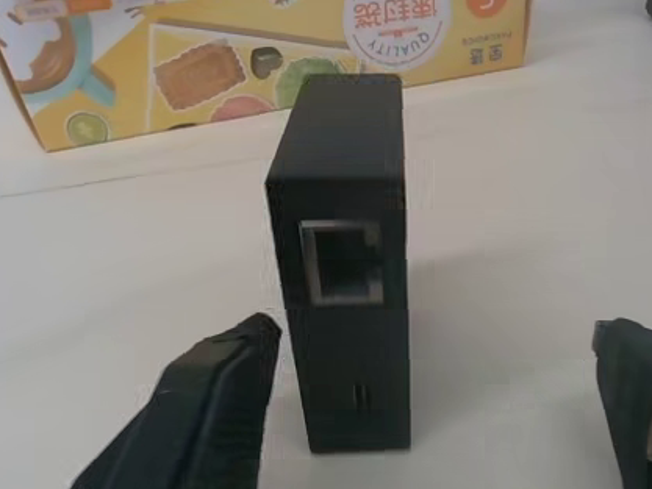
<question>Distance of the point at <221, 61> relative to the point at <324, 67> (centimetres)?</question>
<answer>4.4 centimetres.</answer>
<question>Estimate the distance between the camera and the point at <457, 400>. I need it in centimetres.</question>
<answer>11.9 centimetres.</answer>
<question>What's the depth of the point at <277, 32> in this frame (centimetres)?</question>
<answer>26.4 centimetres.</answer>
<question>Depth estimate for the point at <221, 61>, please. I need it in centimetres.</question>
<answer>26.6 centimetres.</answer>
